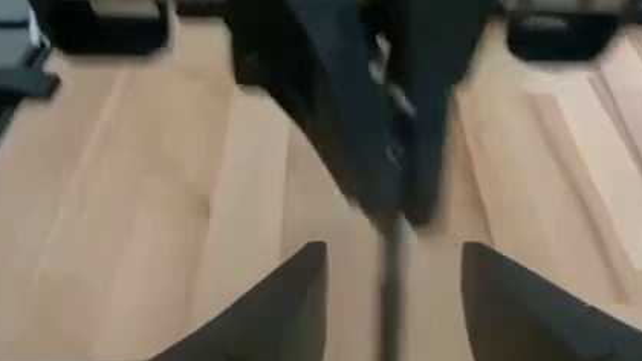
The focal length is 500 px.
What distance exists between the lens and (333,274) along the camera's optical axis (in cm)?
29.9

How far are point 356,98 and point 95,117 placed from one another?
0.321m

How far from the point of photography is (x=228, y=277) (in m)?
0.294

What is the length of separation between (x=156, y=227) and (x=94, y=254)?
0.038m

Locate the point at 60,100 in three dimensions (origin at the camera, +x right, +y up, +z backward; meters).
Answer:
(-0.194, 0.060, -0.382)

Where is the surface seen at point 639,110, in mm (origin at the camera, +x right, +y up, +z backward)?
(283, 62, -421)

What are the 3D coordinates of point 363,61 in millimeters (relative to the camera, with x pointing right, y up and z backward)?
(9, 26, -107)

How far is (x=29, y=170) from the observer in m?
0.337

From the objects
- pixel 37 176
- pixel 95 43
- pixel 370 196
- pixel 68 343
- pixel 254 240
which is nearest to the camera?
pixel 370 196

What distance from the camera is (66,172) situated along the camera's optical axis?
0.338 metres

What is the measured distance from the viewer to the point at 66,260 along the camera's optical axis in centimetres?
29.6

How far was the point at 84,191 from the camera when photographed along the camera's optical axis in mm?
328

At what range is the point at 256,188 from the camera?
1.108 ft

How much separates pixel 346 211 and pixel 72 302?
0.548ft

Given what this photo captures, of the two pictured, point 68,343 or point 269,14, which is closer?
point 269,14

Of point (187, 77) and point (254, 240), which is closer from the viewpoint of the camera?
point (254, 240)

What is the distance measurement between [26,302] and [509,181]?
0.315 meters

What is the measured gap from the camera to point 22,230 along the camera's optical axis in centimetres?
30.7

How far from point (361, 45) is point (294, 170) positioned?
244mm

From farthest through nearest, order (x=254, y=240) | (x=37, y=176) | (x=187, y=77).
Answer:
1. (x=187, y=77)
2. (x=37, y=176)
3. (x=254, y=240)

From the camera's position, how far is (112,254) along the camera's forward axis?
0.300 m

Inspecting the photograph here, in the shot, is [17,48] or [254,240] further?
[17,48]

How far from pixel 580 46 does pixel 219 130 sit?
26.2 cm
